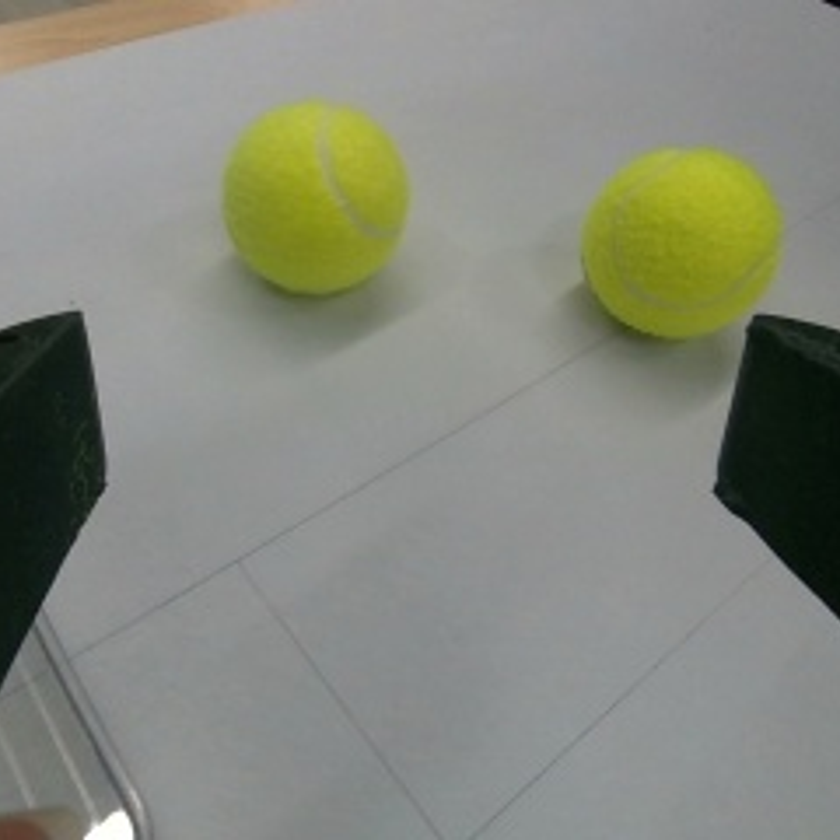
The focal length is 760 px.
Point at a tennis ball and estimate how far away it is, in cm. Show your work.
Location: (680, 236)
Edges: (582, 243), (778, 243)
Apparent size = 778 - 582 = 196 px
Actual size ≈ 6.2 cm
Distance = focal length * actual size / apparent size = 760 * 6.2 / 196 = 24.0 cm
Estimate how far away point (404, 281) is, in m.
0.297
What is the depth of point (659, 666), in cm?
20.5
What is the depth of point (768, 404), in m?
0.089
